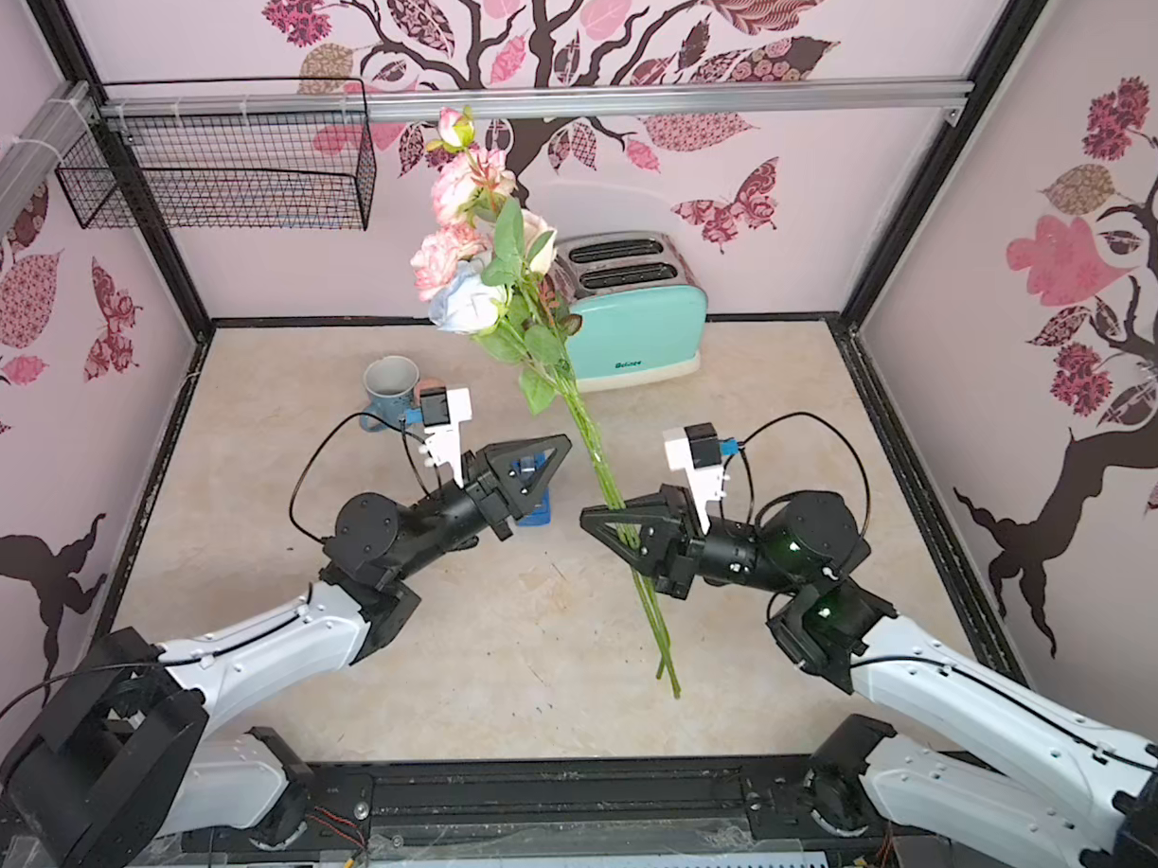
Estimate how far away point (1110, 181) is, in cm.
75.9
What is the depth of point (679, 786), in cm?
77.6
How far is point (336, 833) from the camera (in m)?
0.73
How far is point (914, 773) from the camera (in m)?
0.60
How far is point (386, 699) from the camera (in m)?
0.83
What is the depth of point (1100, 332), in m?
0.77
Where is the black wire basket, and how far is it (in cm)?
(116, 172), 98.0 cm
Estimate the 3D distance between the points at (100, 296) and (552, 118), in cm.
69.2
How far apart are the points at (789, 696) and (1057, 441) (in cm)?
44.5
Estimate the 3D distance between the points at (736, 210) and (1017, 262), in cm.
39.3
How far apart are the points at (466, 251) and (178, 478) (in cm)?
68.1
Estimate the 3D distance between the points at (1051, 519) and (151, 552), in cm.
119.0
